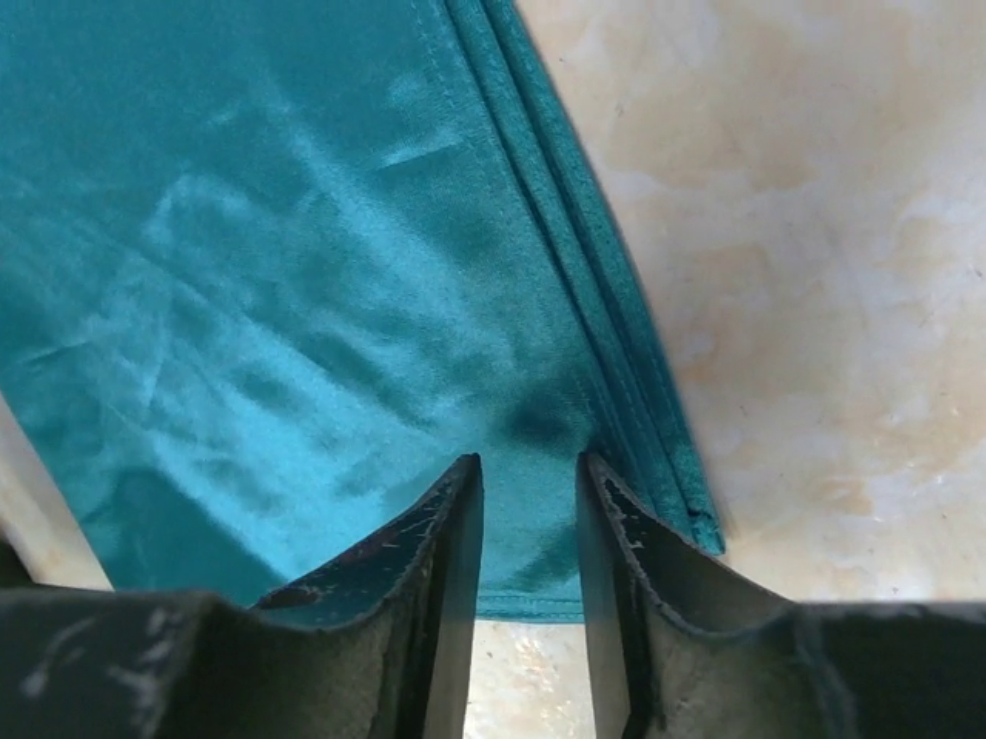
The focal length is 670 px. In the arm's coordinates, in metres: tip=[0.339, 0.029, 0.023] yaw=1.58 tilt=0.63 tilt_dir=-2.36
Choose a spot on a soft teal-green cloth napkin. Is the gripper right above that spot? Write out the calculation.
Soft teal-green cloth napkin: at (254, 230)
Where the gripper would land: (543, 451)
Offset right in the image ≈ -0.079 m
Offset up in the image ≈ 0.044 m
Image right, in the arm's axes = (cos(yaw), sin(yaw)) = (cos(1.58), sin(1.58)) = (-0.009, 1.000)
Image up, in the arm's axes = (-sin(yaw), cos(yaw)) = (-1.000, -0.009)
Move = offset right × image right + offset up × image up = -0.079 × (-0.009, 1.000) + 0.044 × (-1.000, -0.009) = (-0.043, -0.079) m
Target = tip + move = (0.339, 0.029) + (-0.043, -0.079) = (0.296, -0.050) m
Length of the move = √((-0.043)² + (-0.079)²) = 0.090 m
Lined up (within 0.02 m)? 0.090 ≥ 0.02, so no
